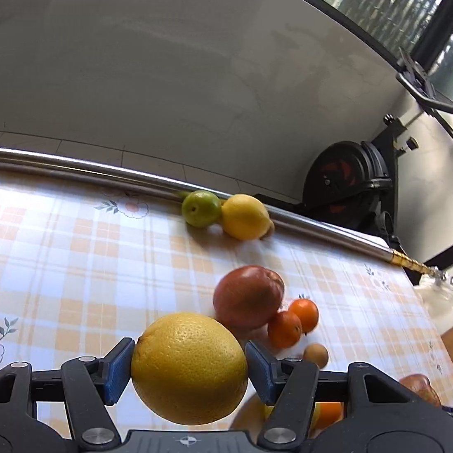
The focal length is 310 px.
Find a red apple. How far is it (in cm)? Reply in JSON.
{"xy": [248, 296], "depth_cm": 26.8}
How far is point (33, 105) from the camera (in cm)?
109.2
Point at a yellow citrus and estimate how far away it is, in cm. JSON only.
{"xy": [189, 367], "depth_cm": 12.0}
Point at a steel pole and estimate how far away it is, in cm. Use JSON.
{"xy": [71, 166], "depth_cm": 33.4}
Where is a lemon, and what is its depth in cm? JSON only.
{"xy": [244, 217], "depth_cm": 36.2}
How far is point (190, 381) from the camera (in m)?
0.118
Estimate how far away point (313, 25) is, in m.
0.927
